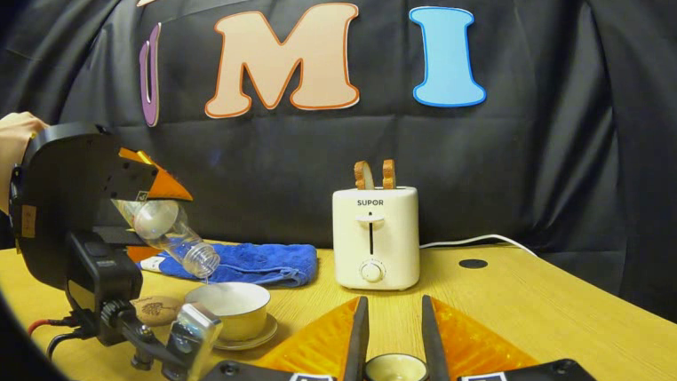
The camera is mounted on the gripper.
camera depth of the white toaster at (374, 238) - 38.1 cm
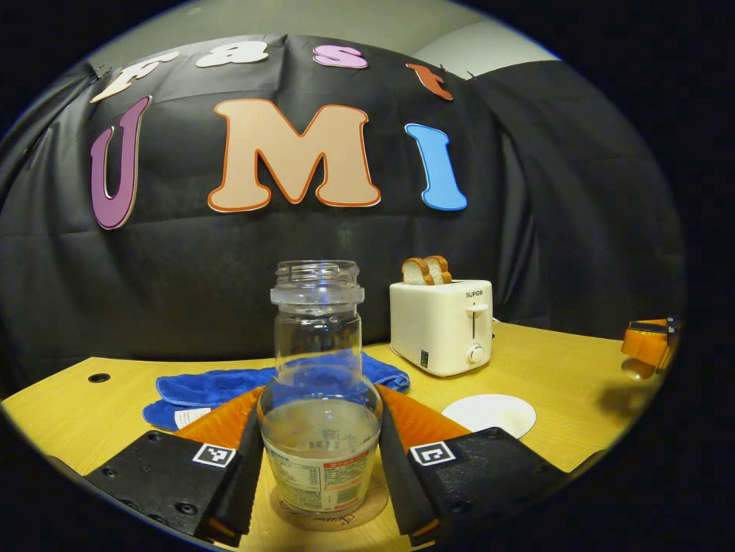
camera depth of the spot at (489, 168) - 69.6 cm
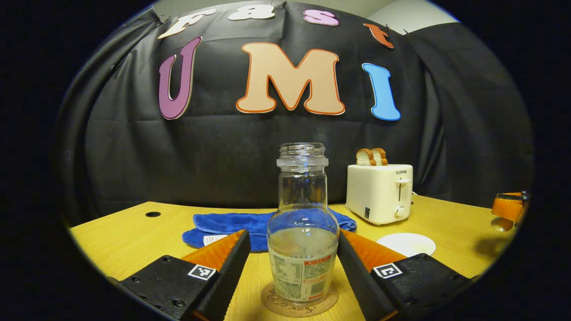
camera depth of the spot at (333, 52) - 48.3 cm
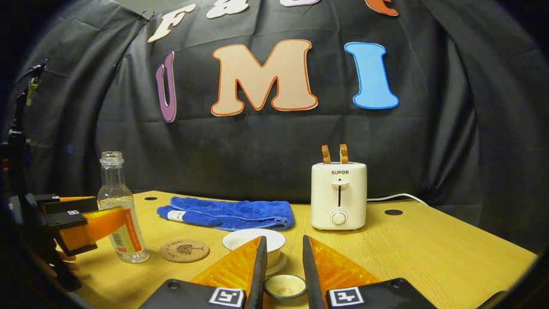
camera depth of the teacup lid at (285, 289) - 8.8 cm
